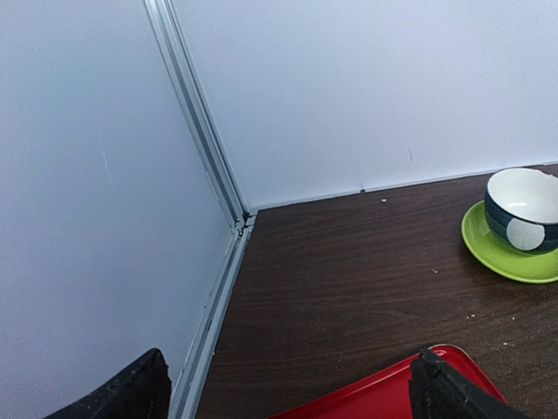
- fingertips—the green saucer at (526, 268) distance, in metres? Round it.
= 0.28
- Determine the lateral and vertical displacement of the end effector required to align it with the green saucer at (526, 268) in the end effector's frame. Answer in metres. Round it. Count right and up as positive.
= (0.25, -0.06)
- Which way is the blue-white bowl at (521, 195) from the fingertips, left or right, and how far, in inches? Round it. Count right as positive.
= 11
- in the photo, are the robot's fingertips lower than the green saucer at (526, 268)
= yes
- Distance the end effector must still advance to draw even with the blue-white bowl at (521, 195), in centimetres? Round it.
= 20
